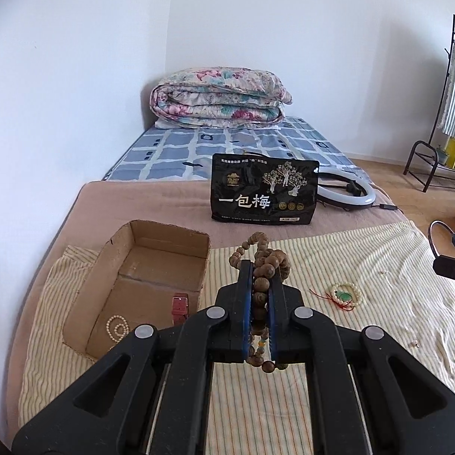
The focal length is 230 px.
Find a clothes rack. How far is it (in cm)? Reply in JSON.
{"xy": [432, 159], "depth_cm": 161.3}
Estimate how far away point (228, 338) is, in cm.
7.0
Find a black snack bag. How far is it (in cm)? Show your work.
Pixel: (253, 188)
Opposite edges: (211, 186), (316, 193)
Size in pixels = √((316 - 211)² + (193 - 186)²) = 105 px
Physical size ≈ 23.4 cm
Distance = focal length × physical size / size in pixels = 230 × 23.4 / 105 = 51.3 cm
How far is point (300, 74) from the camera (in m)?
1.465
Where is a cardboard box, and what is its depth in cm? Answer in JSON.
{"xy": [150, 260], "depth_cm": 38.1}
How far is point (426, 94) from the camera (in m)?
1.606
